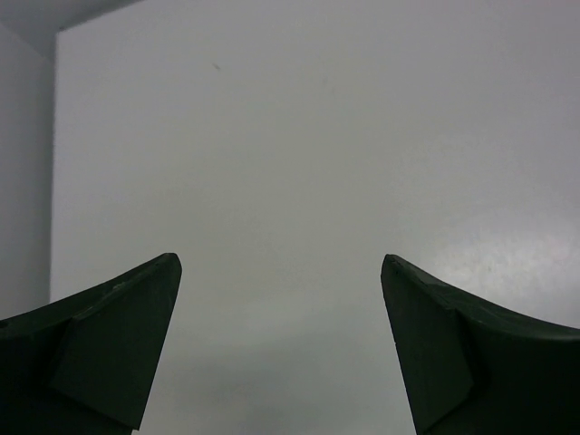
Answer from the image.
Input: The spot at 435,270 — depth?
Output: 29.1 cm
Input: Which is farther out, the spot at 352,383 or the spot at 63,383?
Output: the spot at 352,383
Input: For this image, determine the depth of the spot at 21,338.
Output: 6.3 cm
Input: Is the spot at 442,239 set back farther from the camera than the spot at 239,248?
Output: nope
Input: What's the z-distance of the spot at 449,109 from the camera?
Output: 33.0 cm
